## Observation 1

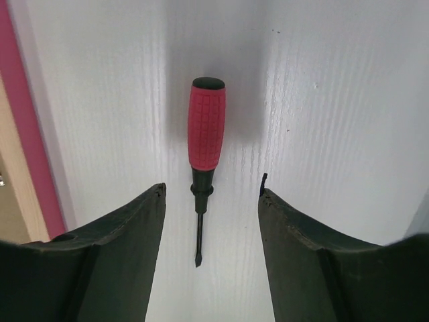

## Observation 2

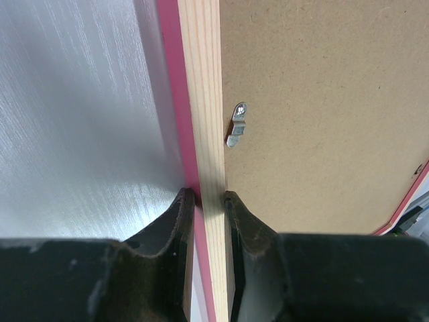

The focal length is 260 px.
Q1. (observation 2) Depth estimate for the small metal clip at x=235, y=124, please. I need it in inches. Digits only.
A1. 5.0

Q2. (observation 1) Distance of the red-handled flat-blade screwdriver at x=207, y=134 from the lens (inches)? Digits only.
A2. 5.8

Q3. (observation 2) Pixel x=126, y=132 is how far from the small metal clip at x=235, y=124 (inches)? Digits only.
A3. 2.0

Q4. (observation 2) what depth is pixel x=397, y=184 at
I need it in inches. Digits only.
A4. 12.9

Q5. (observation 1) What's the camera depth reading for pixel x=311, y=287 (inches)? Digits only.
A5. 2.7

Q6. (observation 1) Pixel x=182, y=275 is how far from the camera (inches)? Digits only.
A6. 9.4

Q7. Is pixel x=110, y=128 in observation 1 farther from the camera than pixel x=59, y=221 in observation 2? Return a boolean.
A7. True

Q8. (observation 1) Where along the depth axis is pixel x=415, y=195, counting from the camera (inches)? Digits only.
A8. 7.8

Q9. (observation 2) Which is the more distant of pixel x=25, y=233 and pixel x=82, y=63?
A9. pixel x=25, y=233

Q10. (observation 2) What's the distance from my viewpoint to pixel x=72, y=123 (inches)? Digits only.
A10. 3.9

